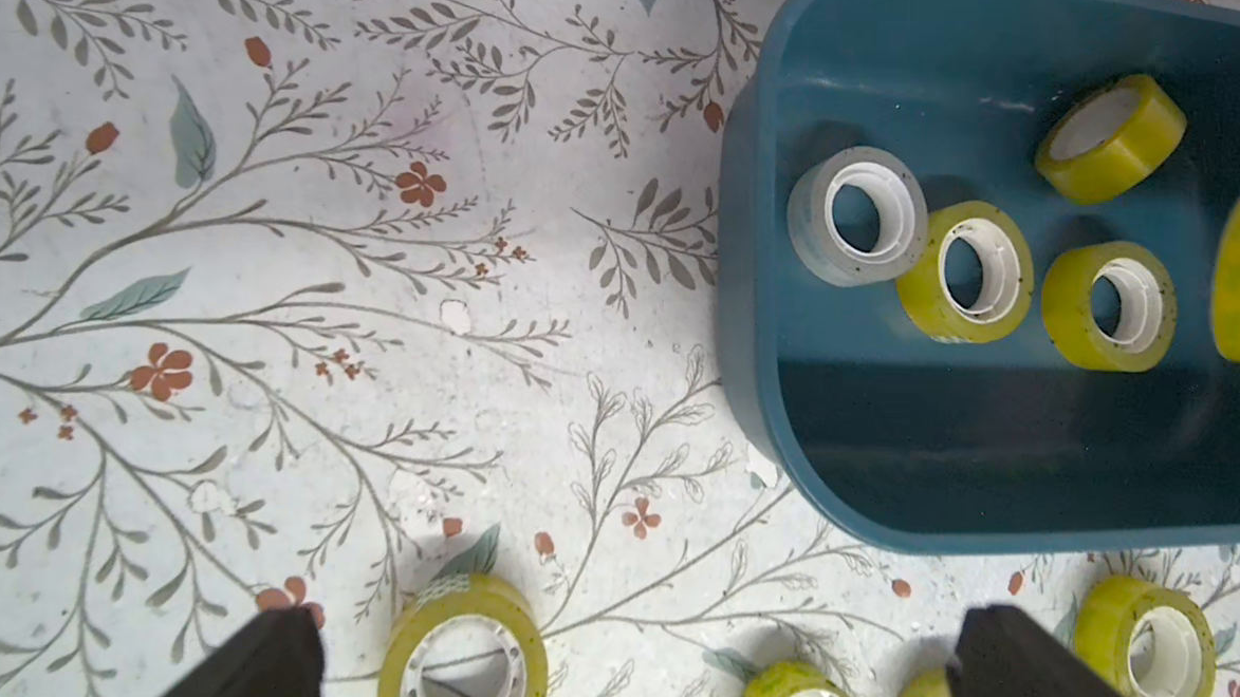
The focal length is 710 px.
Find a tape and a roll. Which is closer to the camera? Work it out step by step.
Tape: at (464, 664), depth: about 22.2 cm
Roll: at (1133, 343), depth: about 28.1 cm
Comparison: 22.2 < 28.1
Answer: tape
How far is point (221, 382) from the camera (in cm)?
21.3
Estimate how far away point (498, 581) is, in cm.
22.5
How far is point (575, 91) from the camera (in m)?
0.255
